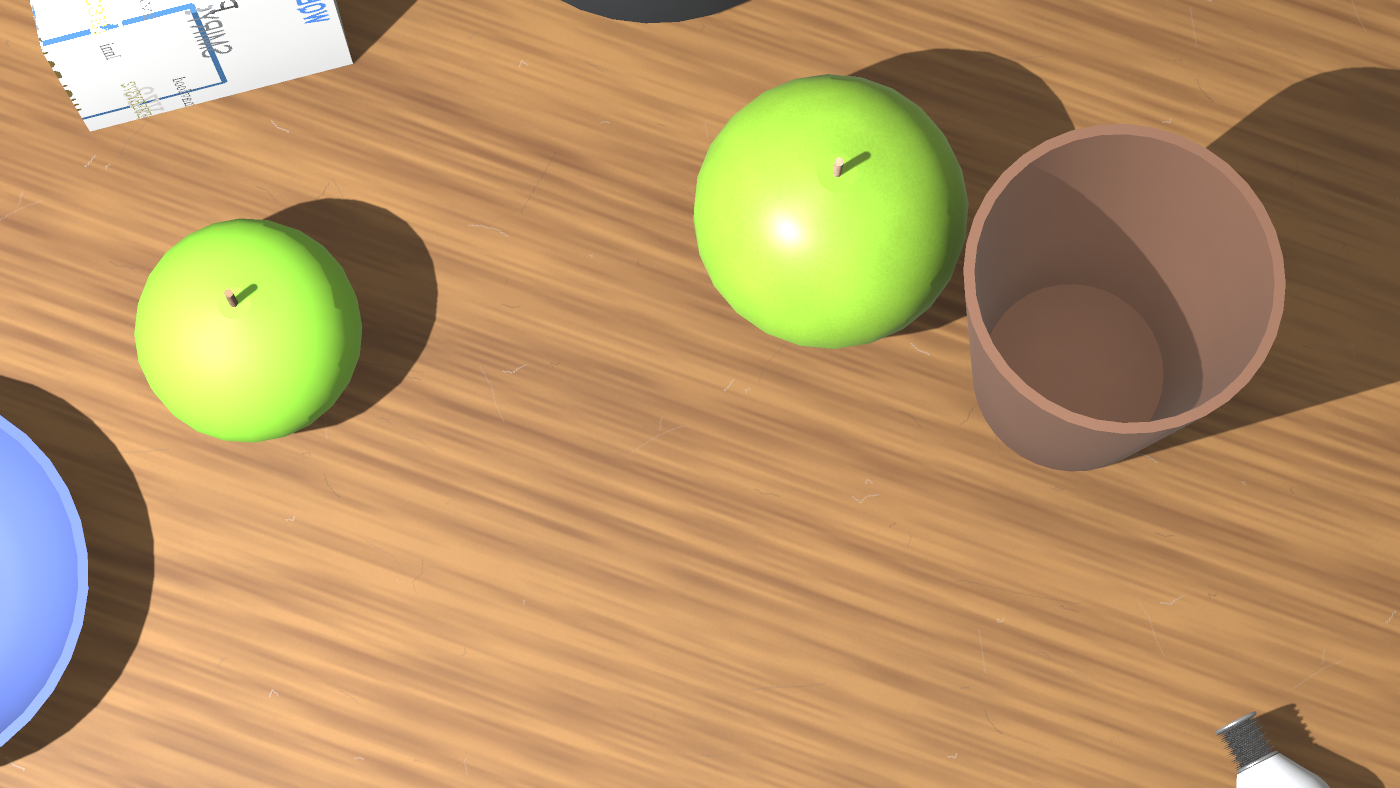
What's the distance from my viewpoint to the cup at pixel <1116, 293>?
About 89.4 cm from the camera.

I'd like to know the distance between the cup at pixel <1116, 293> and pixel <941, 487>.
About 8.1 cm, straight-line.

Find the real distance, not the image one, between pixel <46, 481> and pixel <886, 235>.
Estimated: 25.6 cm.

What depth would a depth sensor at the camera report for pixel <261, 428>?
Close to 84.9 cm.

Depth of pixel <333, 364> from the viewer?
The camera is 84.7 cm from pixel <333, 364>.

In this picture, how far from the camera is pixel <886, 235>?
83.1 cm.

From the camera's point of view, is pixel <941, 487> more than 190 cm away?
nope

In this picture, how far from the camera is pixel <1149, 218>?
That's 84.2 cm.

